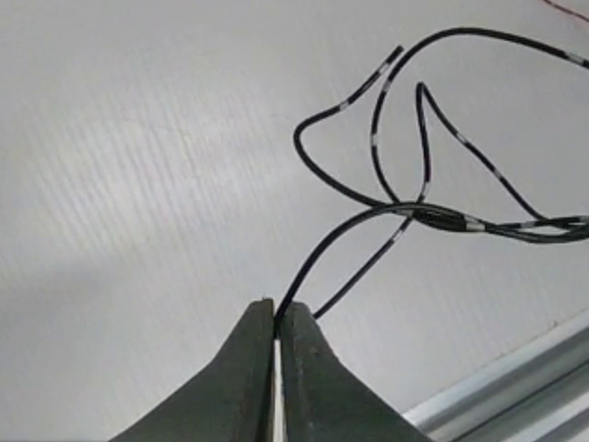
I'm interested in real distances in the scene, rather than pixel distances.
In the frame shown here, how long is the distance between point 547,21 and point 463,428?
0.702ft

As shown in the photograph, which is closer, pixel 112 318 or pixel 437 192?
pixel 112 318

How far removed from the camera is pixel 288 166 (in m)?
0.33

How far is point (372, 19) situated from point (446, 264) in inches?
4.85

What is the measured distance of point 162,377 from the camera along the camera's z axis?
308 millimetres

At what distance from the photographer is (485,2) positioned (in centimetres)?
36.7

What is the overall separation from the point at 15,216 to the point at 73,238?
24mm

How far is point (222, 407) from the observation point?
0.295 ft

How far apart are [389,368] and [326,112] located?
0.12 metres

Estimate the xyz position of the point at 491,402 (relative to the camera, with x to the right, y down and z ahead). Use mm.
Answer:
(101, 93, 372)

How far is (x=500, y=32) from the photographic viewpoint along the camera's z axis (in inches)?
14.57

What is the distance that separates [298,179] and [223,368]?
229 millimetres

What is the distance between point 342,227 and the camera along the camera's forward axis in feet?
1.11

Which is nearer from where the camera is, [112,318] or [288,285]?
[112,318]

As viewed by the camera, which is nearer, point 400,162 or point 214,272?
point 214,272

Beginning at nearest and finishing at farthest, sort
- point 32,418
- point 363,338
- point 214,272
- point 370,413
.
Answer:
point 370,413, point 32,418, point 214,272, point 363,338

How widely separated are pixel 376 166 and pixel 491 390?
13.1 cm

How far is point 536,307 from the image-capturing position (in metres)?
0.38

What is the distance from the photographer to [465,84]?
1.192 ft

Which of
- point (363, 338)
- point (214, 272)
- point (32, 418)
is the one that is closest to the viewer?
point (32, 418)

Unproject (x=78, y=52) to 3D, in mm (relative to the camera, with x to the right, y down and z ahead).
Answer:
(-87, -68, 294)

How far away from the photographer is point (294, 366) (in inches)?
4.12

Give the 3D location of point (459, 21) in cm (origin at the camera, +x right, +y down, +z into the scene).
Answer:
(8.1, -9.8, 36.2)
